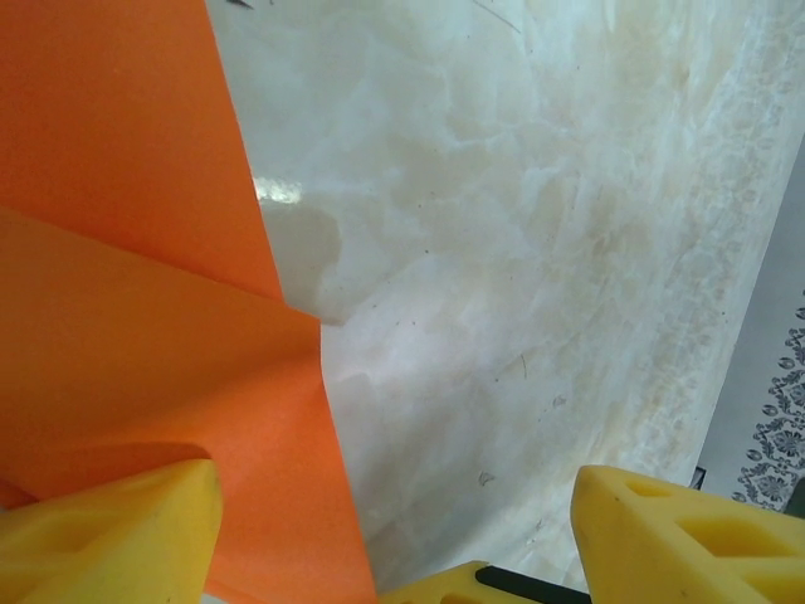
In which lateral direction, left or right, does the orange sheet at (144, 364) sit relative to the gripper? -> left
